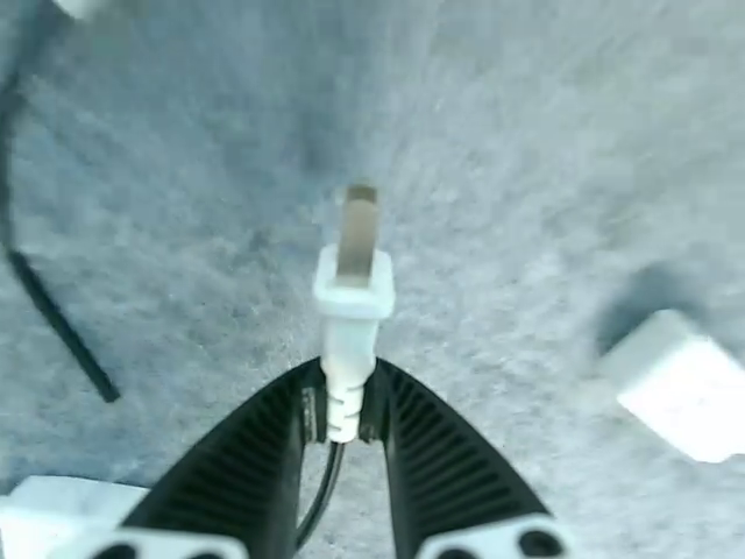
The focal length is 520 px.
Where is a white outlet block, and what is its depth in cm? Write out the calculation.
Position in the image: (681, 386)
Edge pixels: (652, 429), (722, 347)
Apparent span = sqrt((722 - 652)^2 + (429 - 347)^2) = 108 px
Physical span ≈ 3.6 cm
Distance from the camera = focal length * physical span / apparent span = 520 * 3.6 / 108 = 17.3 cm
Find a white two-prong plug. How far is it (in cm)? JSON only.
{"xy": [352, 292], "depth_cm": 9.9}
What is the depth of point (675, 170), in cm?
15.1
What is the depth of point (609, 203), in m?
0.155
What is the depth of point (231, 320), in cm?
16.9
